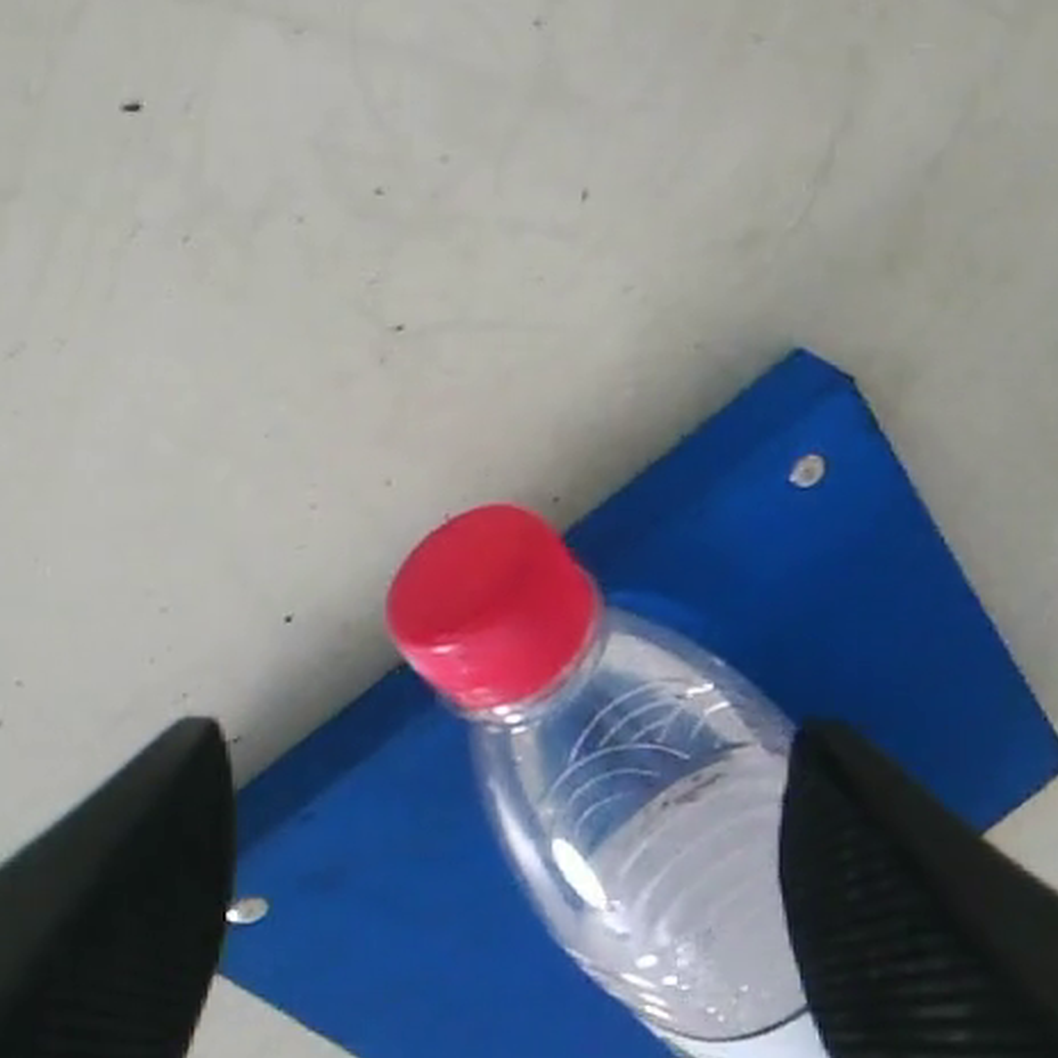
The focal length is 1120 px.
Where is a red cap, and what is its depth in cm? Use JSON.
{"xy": [489, 598], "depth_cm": 17.7}
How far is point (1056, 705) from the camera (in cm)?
32.1
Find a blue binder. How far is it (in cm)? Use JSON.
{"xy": [826, 619], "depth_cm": 25.8}
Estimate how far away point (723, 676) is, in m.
0.23
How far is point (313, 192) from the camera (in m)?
0.21
